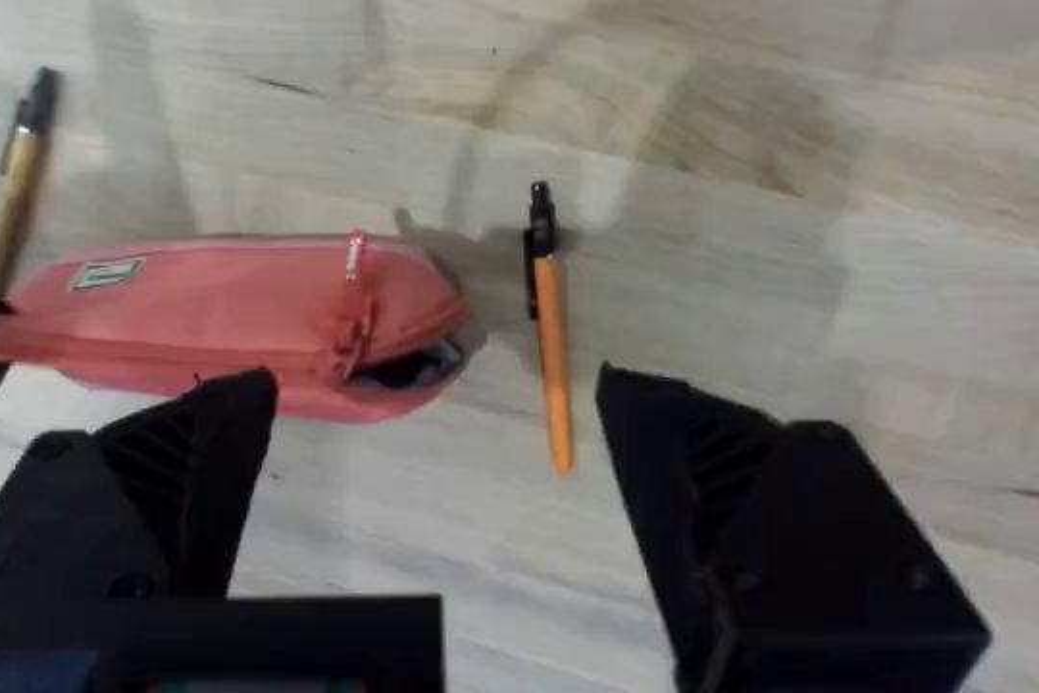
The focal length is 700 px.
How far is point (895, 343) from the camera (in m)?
0.309
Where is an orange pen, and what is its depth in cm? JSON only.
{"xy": [549, 330], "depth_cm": 33.1}
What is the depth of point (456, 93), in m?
0.316
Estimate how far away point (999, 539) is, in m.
0.327
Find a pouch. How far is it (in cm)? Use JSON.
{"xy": [210, 316], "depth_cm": 29.5}
